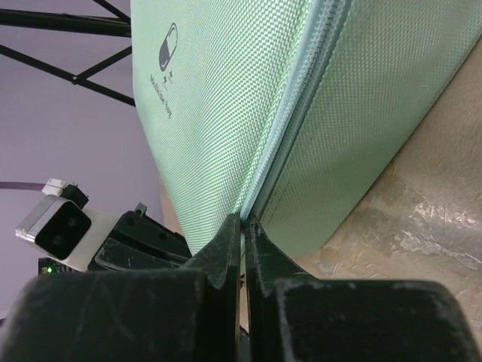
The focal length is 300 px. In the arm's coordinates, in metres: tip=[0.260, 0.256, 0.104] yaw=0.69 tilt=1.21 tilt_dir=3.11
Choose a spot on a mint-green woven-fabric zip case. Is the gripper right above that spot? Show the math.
Mint-green woven-fabric zip case: at (276, 105)
Where the gripper would land: (298, 212)
Offset right in the image ~ 0.037 m (measured parallel to the ground, though from here the point appears left of the landing spot)
Offset up in the image ~ 0.054 m
Image right, in the arm's axes = (cos(yaw), sin(yaw)) = (cos(0.69), sin(0.69)) = (0.771, 0.637)
Image up, in the arm's axes = (-sin(yaw), cos(yaw)) = (-0.637, 0.771)
Move = offset right * image right + offset up * image up = 0.037 * (0.771, 0.637) + 0.054 * (-0.637, 0.771) = (-0.006, 0.065) m
Target = tip + move = (0.260, 0.256) + (-0.006, 0.065) = (0.254, 0.321) m
Distance to move = sqrt((-0.006)**2 + 0.065**2) = 0.065 m
Lined up (within 0.02 m)? 0.065 >= 0.02, so no
